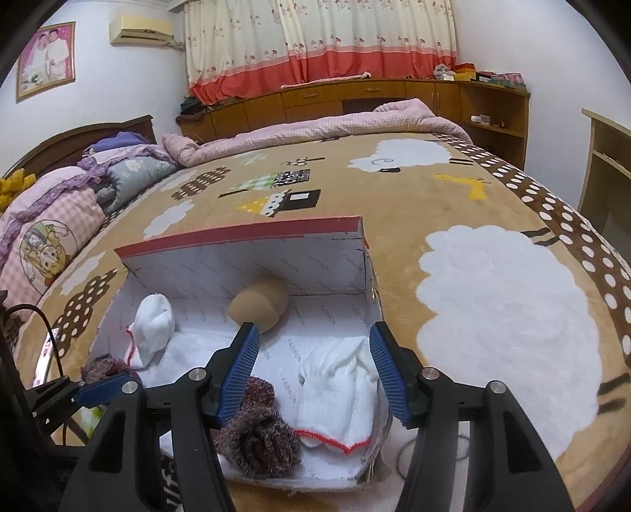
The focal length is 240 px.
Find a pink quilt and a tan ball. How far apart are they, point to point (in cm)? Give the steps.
Pink quilt: pixel (335, 122), depth ≈ 87.9 cm
Tan ball: pixel (260, 309), depth ≈ 18.2 cm
Gap in the image plane ≈ 63.5 cm
Depth gap = 87.9 - 18.2 = 69.7 cm
Straight-line distance = √(gap in the image plane² + depth gap²) = √(63.5² + 69.7²) = 94.3 cm
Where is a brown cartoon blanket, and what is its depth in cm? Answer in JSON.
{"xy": [493, 307], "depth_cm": 18.1}
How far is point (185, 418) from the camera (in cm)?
5.3
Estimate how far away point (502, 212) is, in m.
0.294
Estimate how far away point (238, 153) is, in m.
1.010
